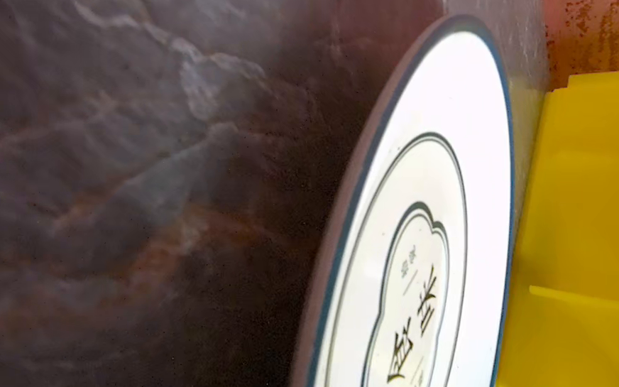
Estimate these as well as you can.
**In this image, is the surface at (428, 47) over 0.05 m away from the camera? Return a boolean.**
true

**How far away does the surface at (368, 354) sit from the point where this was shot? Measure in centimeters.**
Its depth is about 13.2 cm.

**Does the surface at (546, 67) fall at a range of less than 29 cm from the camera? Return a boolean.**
false

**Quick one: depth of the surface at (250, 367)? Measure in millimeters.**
Its depth is about 102 mm.

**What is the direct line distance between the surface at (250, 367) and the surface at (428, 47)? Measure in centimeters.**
Somewhere around 8.2 cm.

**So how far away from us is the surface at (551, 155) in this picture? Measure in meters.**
0.349 m.

